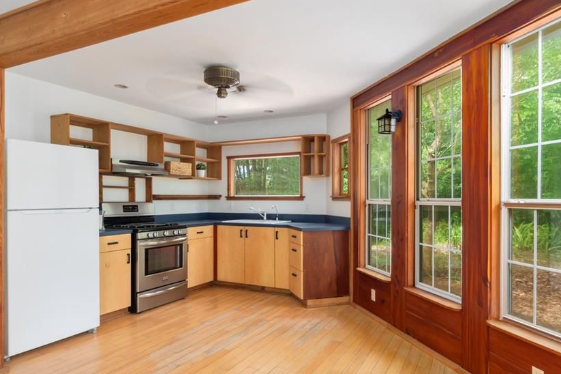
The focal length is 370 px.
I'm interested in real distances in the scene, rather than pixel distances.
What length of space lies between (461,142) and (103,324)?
3746 mm

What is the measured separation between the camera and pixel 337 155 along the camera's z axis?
4.89 metres

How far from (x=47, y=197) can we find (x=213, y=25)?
202 centimetres

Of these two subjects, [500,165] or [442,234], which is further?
[442,234]

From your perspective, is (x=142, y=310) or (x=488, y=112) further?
(x=142, y=310)

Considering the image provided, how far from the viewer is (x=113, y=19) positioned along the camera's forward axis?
2046 mm

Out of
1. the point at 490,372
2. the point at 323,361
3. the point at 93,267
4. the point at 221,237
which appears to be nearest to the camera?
the point at 490,372

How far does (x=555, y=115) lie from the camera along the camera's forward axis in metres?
2.09

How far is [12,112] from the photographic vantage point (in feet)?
12.0

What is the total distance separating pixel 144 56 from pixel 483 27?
8.57ft

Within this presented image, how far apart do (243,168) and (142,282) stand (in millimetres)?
2450

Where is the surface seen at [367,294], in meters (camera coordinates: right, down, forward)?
(0.96, 1.18, 3.97)

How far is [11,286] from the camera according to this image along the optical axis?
9.55ft

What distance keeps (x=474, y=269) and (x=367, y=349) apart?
115 cm

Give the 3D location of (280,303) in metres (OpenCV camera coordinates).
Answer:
(0.00, 1.43, 4.47)

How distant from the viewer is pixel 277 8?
2360mm

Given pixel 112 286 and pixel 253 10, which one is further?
pixel 112 286

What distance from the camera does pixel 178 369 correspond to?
272cm

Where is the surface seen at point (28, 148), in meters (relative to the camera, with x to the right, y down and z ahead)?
(-2.05, -0.31, 3.07)

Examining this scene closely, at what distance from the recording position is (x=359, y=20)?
251 centimetres

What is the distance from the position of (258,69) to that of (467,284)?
8.29 ft

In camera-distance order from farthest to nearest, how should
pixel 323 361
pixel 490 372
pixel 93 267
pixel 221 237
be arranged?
pixel 221 237
pixel 93 267
pixel 323 361
pixel 490 372

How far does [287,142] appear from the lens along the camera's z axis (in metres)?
5.56
